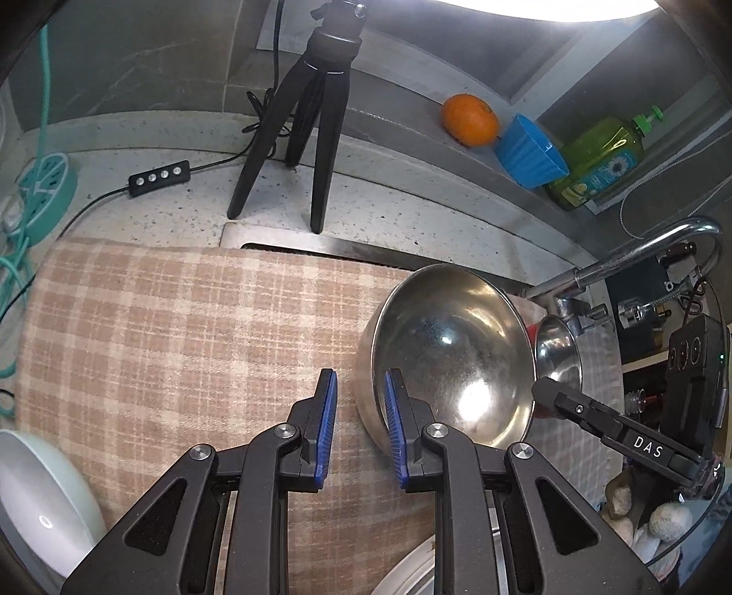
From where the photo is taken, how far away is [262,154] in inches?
7.17

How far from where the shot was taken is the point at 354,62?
0.860 ft

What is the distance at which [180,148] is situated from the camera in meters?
0.23

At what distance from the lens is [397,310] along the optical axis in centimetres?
17.5

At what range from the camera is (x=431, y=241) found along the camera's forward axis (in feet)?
1.09

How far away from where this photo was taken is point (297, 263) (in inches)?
8.65

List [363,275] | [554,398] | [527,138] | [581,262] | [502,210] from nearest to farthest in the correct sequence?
1. [554,398]
2. [363,275]
3. [527,138]
4. [502,210]
5. [581,262]

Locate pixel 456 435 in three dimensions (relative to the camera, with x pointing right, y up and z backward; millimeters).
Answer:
(29, -40, -75)

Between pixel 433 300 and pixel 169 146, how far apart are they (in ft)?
1.06

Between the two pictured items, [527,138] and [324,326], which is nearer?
[324,326]

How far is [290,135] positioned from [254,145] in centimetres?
6.6

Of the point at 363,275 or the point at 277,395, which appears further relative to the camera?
the point at 363,275

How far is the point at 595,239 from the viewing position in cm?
45.0

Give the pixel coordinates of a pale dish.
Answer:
[41,499]

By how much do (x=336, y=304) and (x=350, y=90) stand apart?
241 mm

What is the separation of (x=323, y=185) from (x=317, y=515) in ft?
0.84

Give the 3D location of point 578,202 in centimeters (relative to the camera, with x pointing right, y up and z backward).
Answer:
(37.6, 17.5, -35.7)

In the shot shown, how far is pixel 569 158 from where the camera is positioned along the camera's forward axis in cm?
31.8
